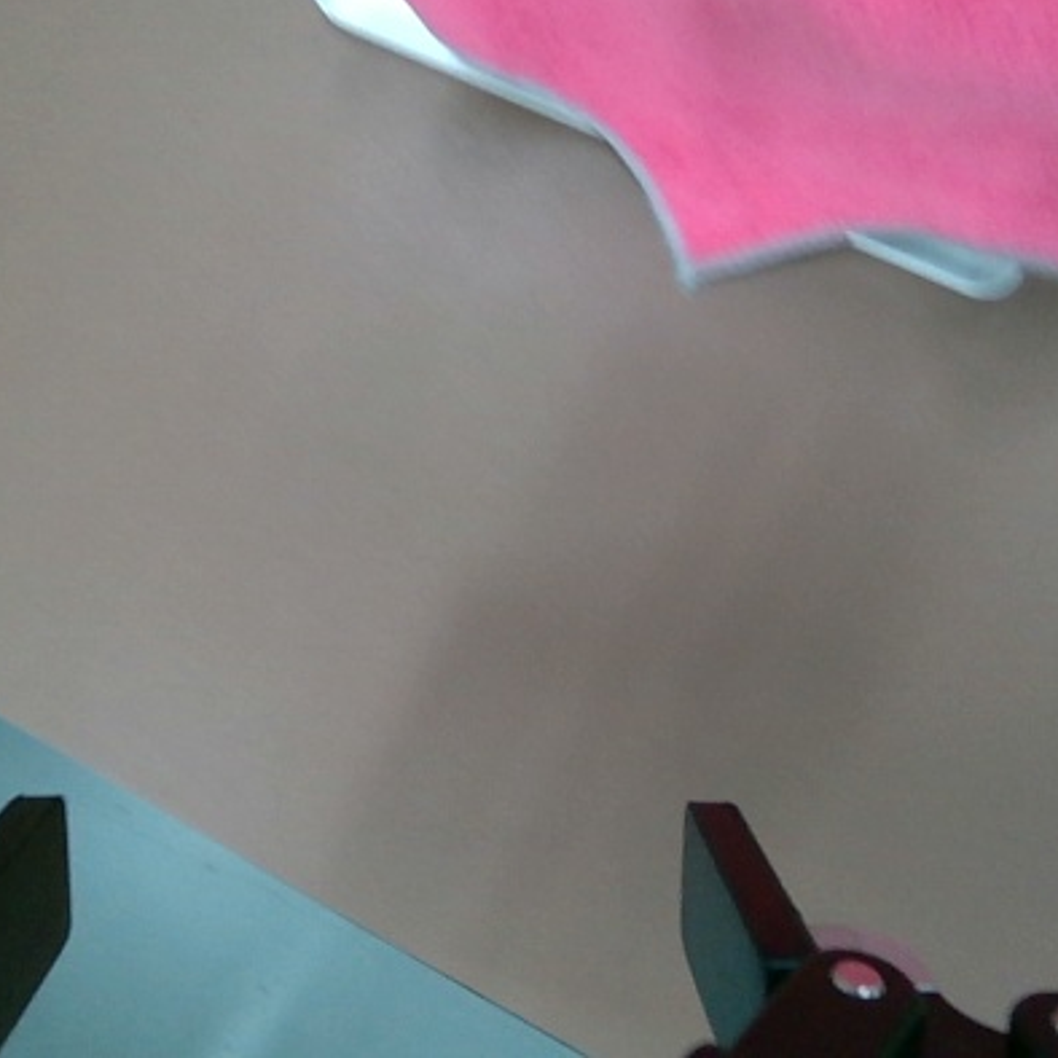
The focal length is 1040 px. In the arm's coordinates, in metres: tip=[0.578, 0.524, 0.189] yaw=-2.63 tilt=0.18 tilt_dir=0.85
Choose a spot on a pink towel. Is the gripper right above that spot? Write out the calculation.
Pink towel: pixel (978, 9)
Where the gripper would land: (508, 531)
Error right in the image ≈ 0.105 m
Error up in the image ≈ 0.132 m
Image right, in the arm's axes = (cos(yaw), sin(yaw)) = (cos(-2.63), sin(-2.63)) = (-0.872, -0.490)
Image up, in the arm's axes = (-sin(yaw), cos(yaw)) = (0.490, -0.872)
Move = error right · image right + error up · image up = 0.105 · (-0.872, -0.490) + 0.132 · (0.490, -0.872) = (-0.027, -0.167) m
New position = tip + move = (0.578, 0.524) + (-0.027, -0.167) = (0.551, 0.357) m
Length of the move = √((-0.027)² + (-0.167)²) = 0.169 m
Lined up (within 0.02 m)? 0.169 ≥ 0.02, so no
